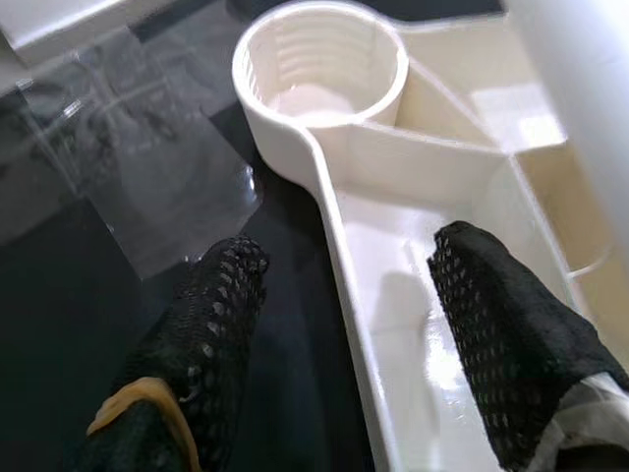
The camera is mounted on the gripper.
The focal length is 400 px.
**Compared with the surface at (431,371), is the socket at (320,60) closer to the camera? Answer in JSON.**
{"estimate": false}

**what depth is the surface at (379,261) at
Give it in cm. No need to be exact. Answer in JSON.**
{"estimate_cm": 14}

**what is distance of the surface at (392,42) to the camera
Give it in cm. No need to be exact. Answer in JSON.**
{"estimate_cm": 15}

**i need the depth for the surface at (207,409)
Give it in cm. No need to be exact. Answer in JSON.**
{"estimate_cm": 6}

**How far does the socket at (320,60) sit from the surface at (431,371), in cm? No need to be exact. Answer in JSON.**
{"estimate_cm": 13}

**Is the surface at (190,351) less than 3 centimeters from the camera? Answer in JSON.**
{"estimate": false}

